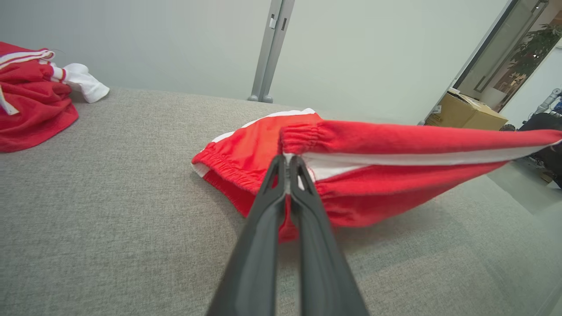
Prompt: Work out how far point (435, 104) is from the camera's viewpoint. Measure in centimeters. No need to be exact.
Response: 121 centimeters from the camera.

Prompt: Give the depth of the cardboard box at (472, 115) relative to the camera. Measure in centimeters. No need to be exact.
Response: I'd say 108 centimeters.

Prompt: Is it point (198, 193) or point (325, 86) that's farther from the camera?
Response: Point (325, 86) is farther.

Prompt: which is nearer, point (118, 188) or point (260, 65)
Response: Should be point (118, 188).

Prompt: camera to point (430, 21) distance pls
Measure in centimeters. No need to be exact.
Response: Maybe 87 centimeters.

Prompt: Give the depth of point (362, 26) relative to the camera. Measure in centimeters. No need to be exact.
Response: I'd estimate 80 centimeters.

